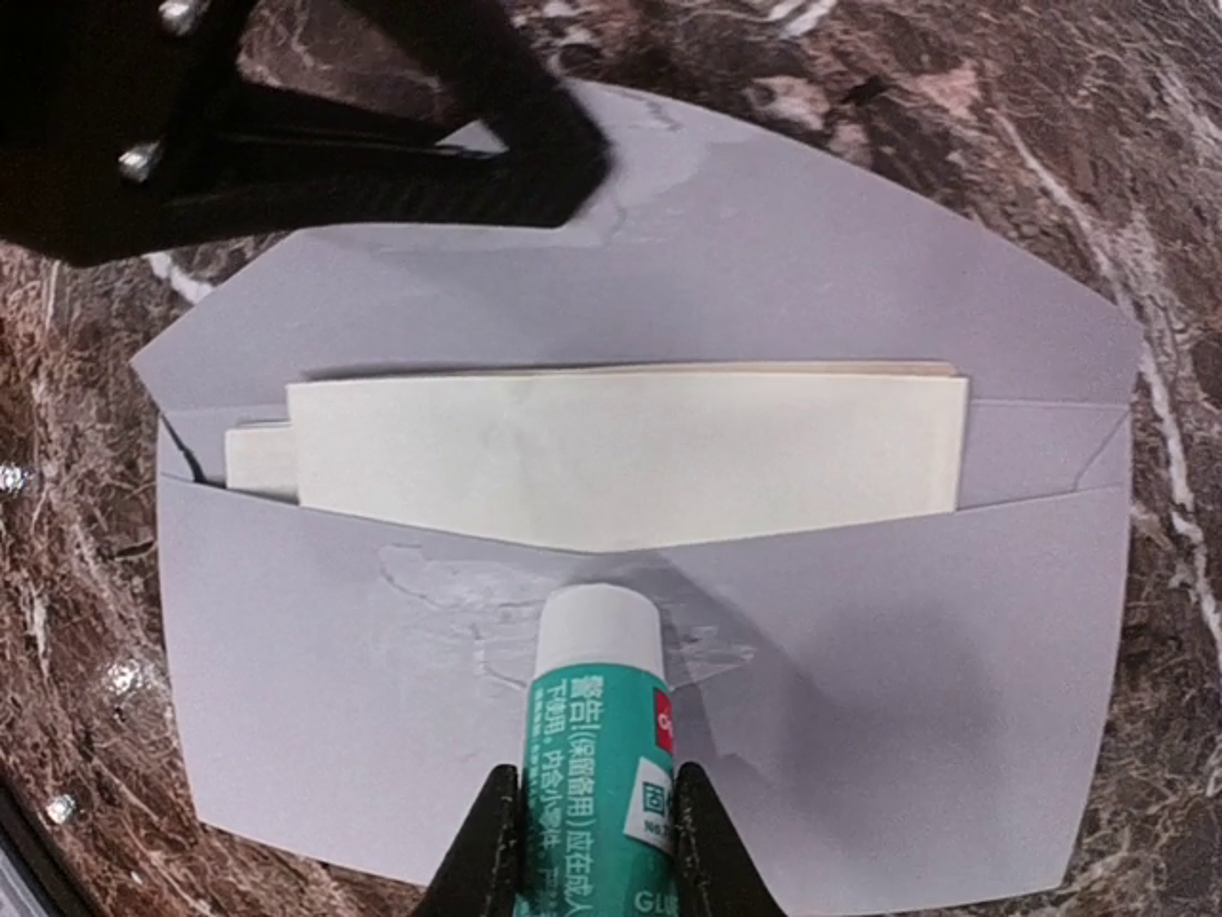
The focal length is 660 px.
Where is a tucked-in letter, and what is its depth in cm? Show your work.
Pixel: (631, 459)
Opposite edges: (627, 373), (631, 548)
Span in the image = sqrt((631 - 627)**2 + (548 - 373)**2) = 175 px
Physical span ~ 3.2 cm
Distance from the camera = focal length * physical span / span in the image = 660 * 3.2 / 175 = 12.1 cm
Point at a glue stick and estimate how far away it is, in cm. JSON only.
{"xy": [602, 717], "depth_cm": 8.6}
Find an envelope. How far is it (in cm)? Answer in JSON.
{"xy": [917, 707], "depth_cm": 11.2}
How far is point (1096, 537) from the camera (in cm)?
10.4
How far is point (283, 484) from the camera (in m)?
0.130
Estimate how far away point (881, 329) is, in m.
0.108
